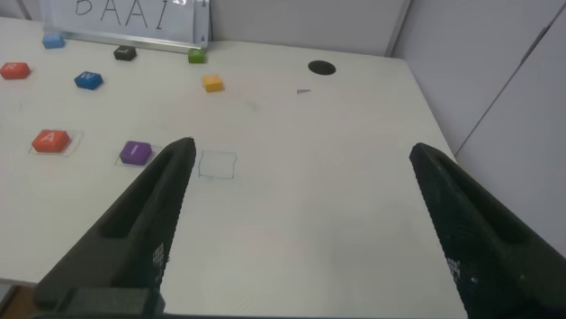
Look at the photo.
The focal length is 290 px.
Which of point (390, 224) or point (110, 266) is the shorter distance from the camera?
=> Point (110, 266), it seems.
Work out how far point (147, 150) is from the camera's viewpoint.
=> 39.6cm.
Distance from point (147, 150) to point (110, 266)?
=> About 36.2cm.
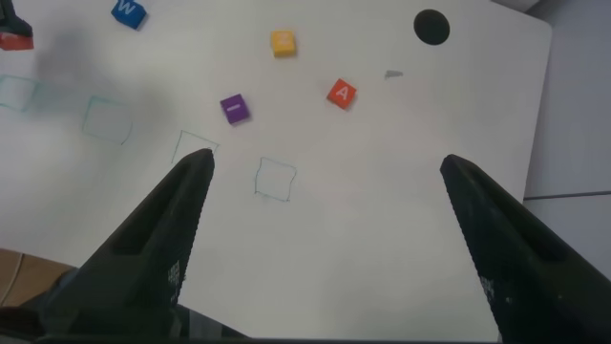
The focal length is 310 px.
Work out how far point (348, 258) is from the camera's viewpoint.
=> 41.8cm.
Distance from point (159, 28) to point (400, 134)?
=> About 36.7cm.
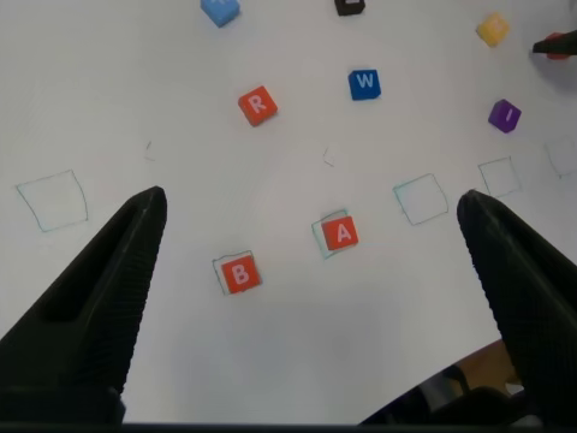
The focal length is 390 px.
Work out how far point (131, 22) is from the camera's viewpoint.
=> 39.0cm.
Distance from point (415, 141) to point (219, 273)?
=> About 27.3cm.
